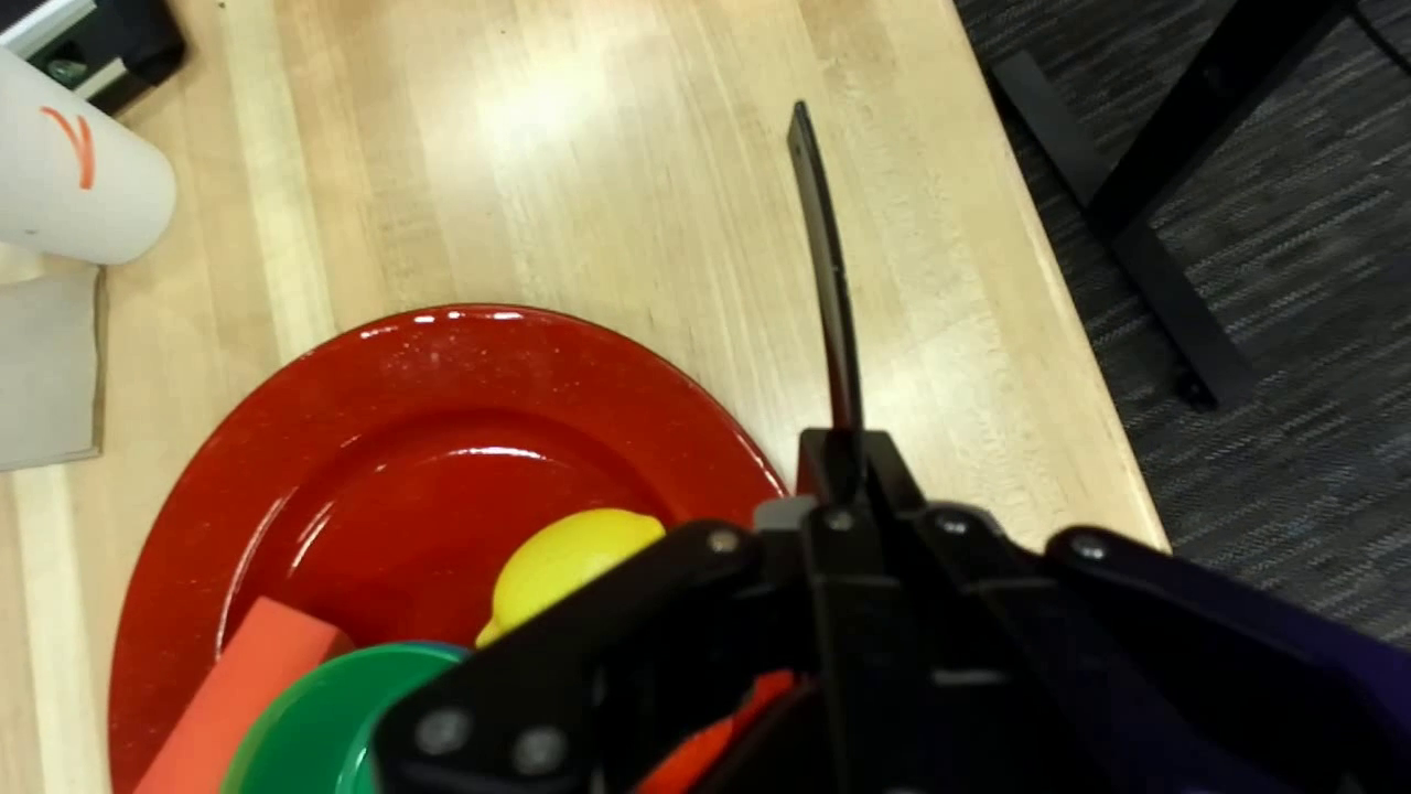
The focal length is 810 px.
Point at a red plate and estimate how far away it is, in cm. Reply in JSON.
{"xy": [495, 368], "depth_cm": 29.5}
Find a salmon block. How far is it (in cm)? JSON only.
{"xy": [236, 695], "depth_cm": 26.0}
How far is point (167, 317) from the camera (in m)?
0.341
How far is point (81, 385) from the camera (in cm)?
34.1
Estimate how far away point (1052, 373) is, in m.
0.271
